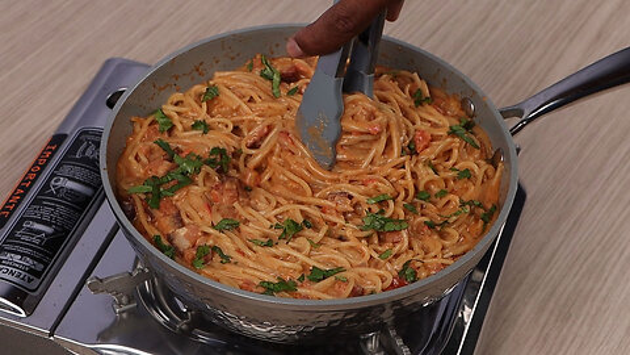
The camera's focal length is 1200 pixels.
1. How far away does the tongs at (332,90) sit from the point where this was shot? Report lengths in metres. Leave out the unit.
0.75
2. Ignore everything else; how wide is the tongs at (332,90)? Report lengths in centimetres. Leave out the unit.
4
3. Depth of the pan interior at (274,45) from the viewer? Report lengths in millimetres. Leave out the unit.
841
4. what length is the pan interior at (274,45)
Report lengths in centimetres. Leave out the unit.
27
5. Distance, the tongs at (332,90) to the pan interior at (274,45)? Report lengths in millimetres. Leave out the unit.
106
